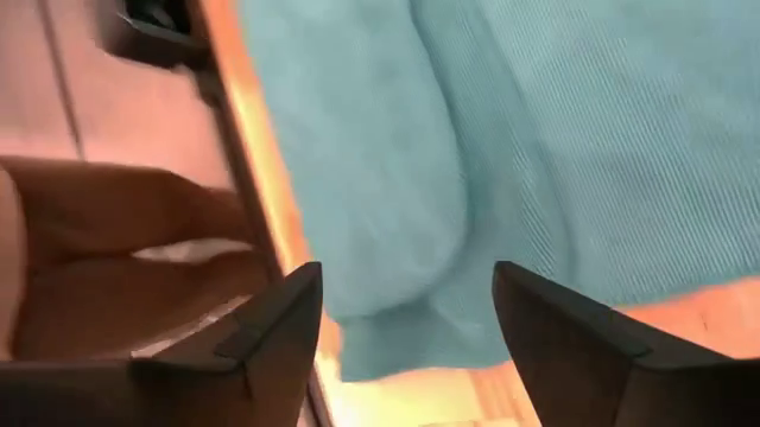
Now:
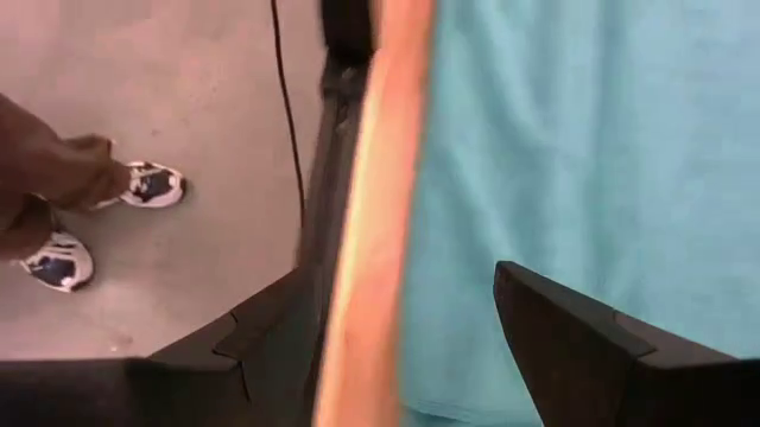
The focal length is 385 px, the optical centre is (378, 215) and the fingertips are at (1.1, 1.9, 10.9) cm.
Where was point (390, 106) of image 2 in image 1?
[247, 83]
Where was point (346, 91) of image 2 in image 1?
[211, 87]
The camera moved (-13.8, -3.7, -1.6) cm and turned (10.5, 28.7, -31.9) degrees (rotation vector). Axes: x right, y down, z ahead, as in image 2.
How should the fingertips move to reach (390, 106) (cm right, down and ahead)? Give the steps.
Same point in image 1: (247, 83)
Lens distortion: small
Without the rotation = (247, 83) rotated by (-10.5, -28.7, 31.9) degrees = (103, 11)
Parallax in x = 103 - 390 = -287 px
Pixels from centre = 103 - 378 = -275 px
Depth = (focal length * move right - pixels from centre * move ahead) / parallax = (385 * (-13.8) - (-275) * (-1.6)) / (-287) = (-5313 - 440) / (-287) = -5753 / (-287) = 20.0 cm
Right of the camera = (x - centre x) * depth / focal length = (390 - 378) * 20.0 / 385 = 0.6 cm
Down from the camera = (y - centre y) * depth / focal length = (106 - 215) * 20.0 / 385 = -5.7 cm
From the fingertips = (right, down, depth) - fingertips = (0.6, -5.7, 20.0) - (1.1, 1.9, 10.9) = (-0.5, -7.6, 9.1) cm
Would closing now pinch that exact spot? no
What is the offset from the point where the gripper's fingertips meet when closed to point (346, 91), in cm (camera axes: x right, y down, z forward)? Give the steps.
Same point in image 1: (211, 87)
Lens distortion: small
Without the rotation = (211, 87) rotated by (-10.5, -28.7, 31.9) degrees = (53, -21)
Parallax in x = 53 - 346 = -293 px
Pixels from centre = 53 - 378 = -325 px
Depth = (focal length * move right - pixels from centre * move ahead) / parallax = (385 * (-13.8) - (-325) * (-1.6)) / (-293) = (-5313 - 520) / (-293) = -5833 / (-293) = 19.9 cm
Right of the camera = (x - centre x) * depth / focal length = (346 - 378) * 19.9 / 385 = -1.7 cm
Down from the camera = (y - centre y) * depth / focal length = (91 - 215) * 19.9 / 385 = -6.4 cm
From the fingertips = (right, down, depth) - fingertips = (-1.7, -6.4, 19.9) - (1.1, 1.9, 10.9) = (-2.8, -8.3, 9.0) cm
Would closing now pinch that exact spot? no
